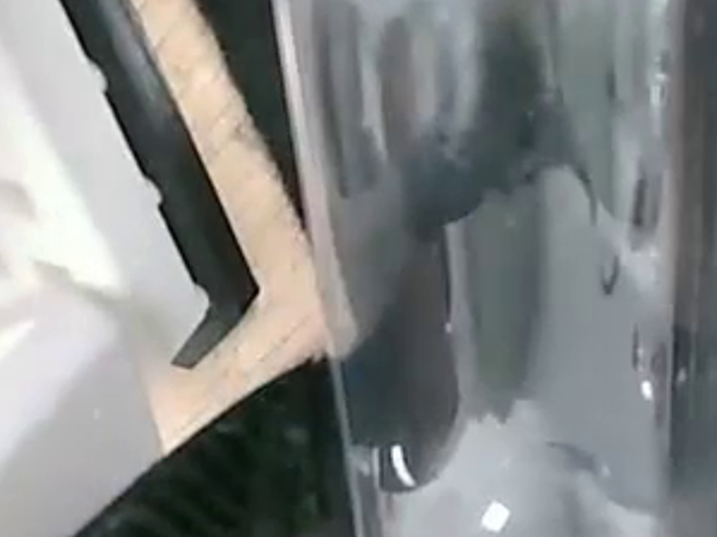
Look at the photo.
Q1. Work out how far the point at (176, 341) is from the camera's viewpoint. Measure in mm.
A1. 144

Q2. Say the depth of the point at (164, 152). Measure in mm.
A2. 135

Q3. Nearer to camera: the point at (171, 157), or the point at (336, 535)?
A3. point at (171, 157)

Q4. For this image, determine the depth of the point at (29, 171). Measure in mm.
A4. 131

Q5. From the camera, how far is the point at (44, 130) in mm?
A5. 129

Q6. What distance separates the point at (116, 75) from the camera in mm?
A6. 132

